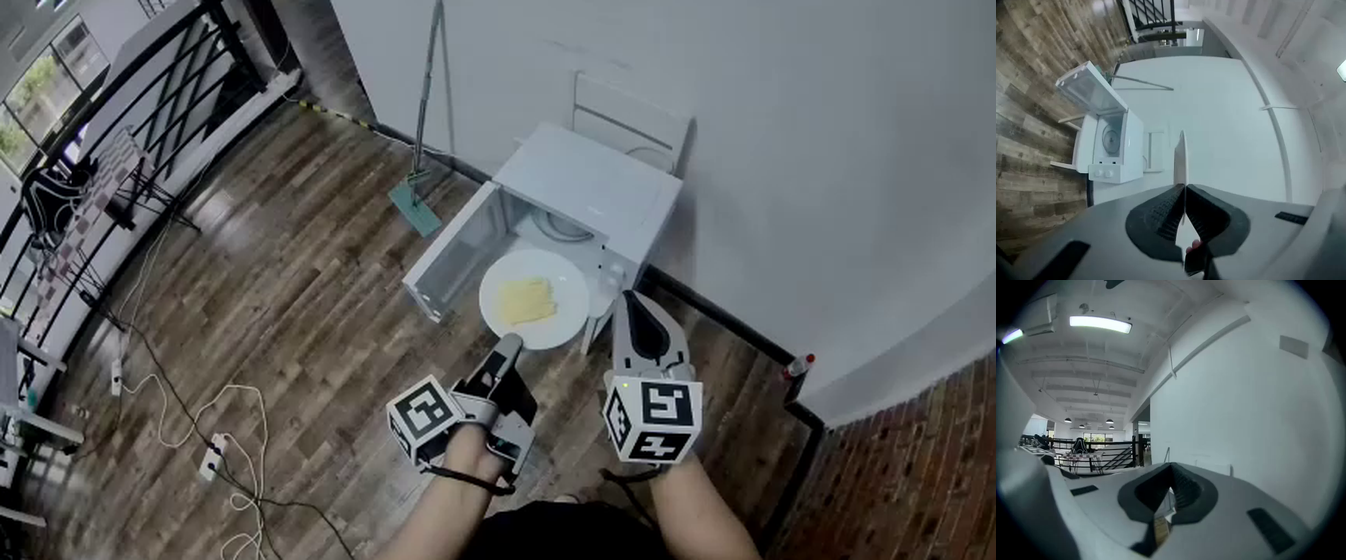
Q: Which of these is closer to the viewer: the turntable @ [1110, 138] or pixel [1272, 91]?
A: the turntable @ [1110, 138]
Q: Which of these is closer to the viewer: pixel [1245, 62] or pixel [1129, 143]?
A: pixel [1129, 143]
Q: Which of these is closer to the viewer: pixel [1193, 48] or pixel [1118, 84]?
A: pixel [1118, 84]
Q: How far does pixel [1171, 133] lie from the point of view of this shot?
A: 35.6 in
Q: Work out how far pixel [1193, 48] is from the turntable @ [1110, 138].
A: 216.0 in
